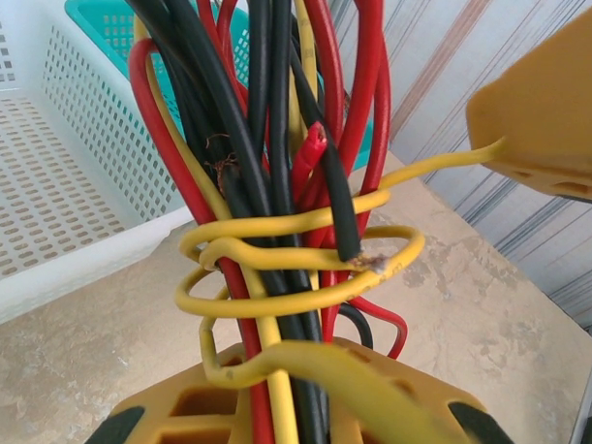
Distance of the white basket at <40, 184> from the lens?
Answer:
The white basket at <40, 184> sits about 36.8 centimetres away.
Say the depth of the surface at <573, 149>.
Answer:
6.0 centimetres or so.
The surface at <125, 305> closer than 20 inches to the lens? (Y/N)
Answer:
Y
